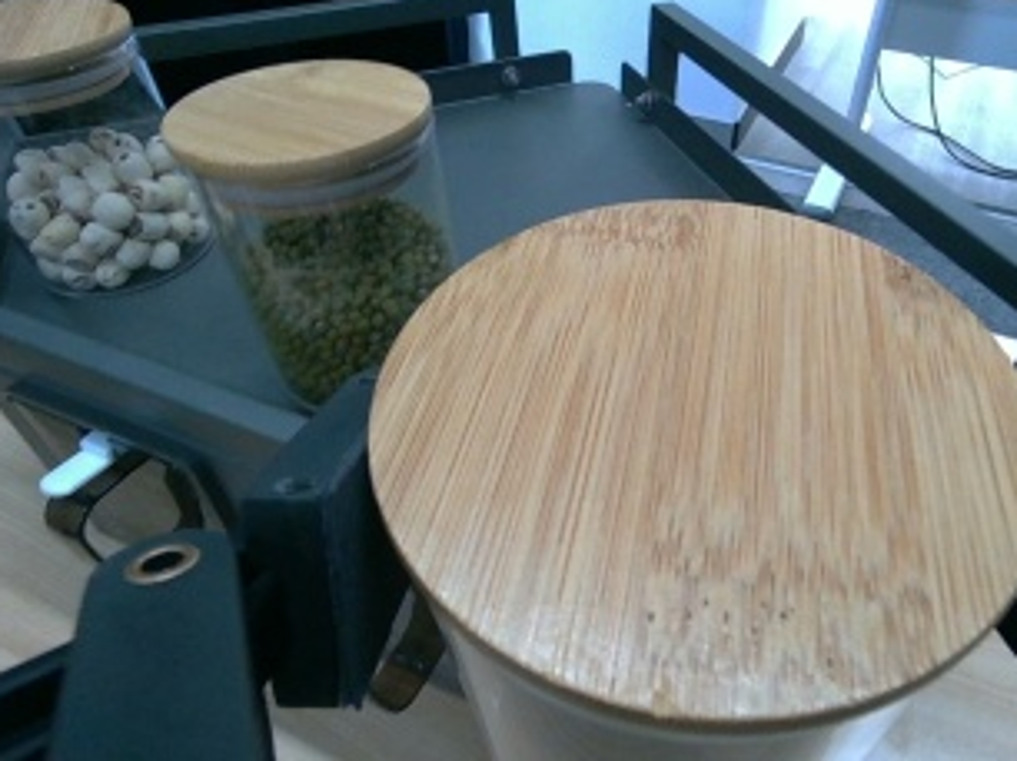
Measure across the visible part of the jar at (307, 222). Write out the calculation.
Physical size: about 6.1 cm
Endpoints: (229, 261), (438, 157)
Size in pixels = sqrt((438 - 229)^2 + (261 - 157)^2) = 233 px
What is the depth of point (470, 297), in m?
0.086
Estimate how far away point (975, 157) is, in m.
1.785
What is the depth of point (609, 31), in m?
1.721
